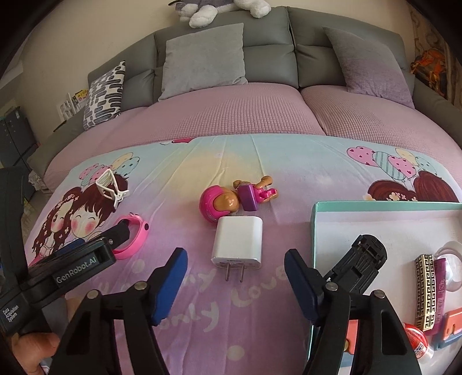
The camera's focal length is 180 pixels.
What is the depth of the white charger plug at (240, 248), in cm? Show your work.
Real size ≈ 4.1 cm
Edges: (213, 247), (261, 249)
Apparent size = √((261 − 213)² + (249 − 247)²) = 48 px
Distance from the camera = focal length × real size ÷ apparent size = 180 × 4.1 ÷ 48 = 15.4 cm
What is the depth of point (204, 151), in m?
0.284
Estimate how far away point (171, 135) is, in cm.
39.3
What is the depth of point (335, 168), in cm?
21.2
